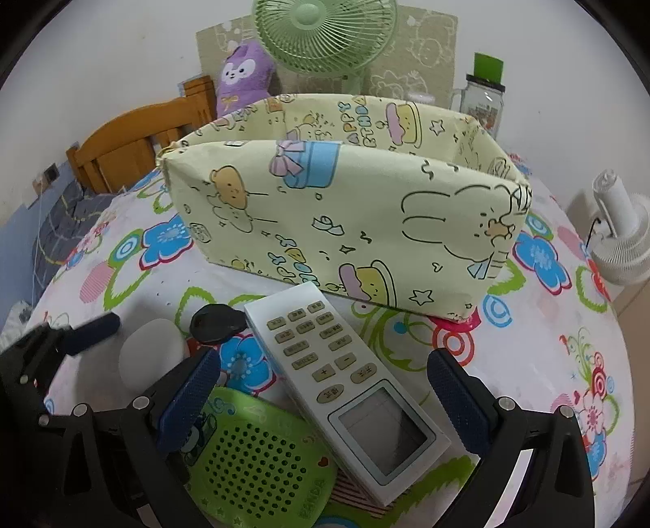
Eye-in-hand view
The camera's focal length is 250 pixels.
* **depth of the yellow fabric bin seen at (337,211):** 10.6 centimetres
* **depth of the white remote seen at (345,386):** 10.5 centimetres
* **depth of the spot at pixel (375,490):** 7.1 centimetres
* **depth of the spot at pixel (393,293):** 13.6 centimetres
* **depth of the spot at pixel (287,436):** 10.3 centimetres
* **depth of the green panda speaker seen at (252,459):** 9.5 centimetres
